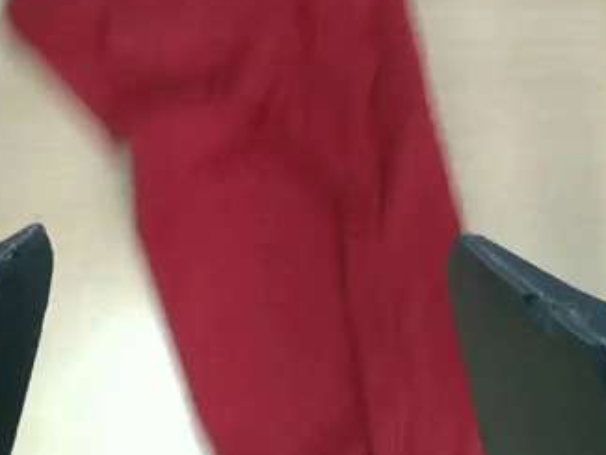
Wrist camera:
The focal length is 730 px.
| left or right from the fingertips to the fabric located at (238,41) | Left. |
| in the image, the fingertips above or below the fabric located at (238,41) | Below. |
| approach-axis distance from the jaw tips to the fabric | 28 cm. |
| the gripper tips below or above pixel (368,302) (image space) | Above. |
